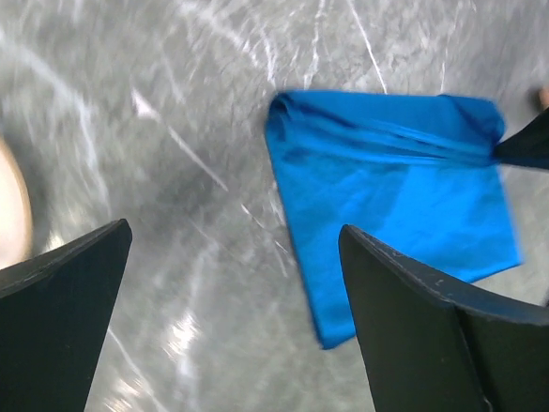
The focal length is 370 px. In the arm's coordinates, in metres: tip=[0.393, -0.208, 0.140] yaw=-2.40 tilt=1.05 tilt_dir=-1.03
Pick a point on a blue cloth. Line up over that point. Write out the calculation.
Blue cloth: pixel (397, 167)
Going straight down, the gripper lands at: (183, 235)
Error right in the image ≈ 0.190 m
Error up in the image ≈ 0.064 m
Image right, in the arm's axes = (cos(yaw), sin(yaw)) = (cos(-2.40), sin(-2.40)) = (-0.737, -0.675)
Image up, in the arm's axes = (-sin(yaw), cos(yaw)) = (0.675, -0.737)
Move = error right × image right + error up × image up = 0.190 × (-0.737, -0.675) + 0.064 × (0.675, -0.737) = (-0.097, -0.175) m
New position = tip + move = (0.393, -0.208) + (-0.097, -0.175) = (0.296, -0.383) m
Length of the move = √((-0.097)² + (-0.175)²) = 0.200 m
Lined up to begin with (within 0.02 m)? 0.200 ≥ 0.02, so no
